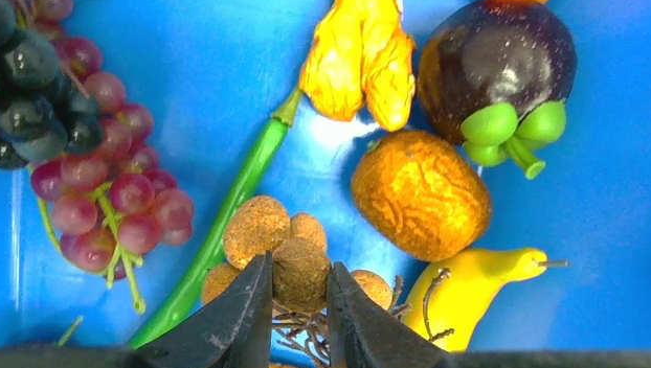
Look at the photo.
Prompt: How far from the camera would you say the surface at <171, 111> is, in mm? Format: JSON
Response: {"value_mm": 224}

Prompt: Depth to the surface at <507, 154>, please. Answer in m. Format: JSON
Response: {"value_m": 0.200}

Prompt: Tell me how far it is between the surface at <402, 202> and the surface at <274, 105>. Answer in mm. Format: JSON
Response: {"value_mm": 80}

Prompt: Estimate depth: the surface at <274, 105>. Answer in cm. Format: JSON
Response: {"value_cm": 22.7}

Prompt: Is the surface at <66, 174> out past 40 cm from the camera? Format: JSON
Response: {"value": false}

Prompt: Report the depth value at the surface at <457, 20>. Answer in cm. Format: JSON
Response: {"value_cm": 18.8}

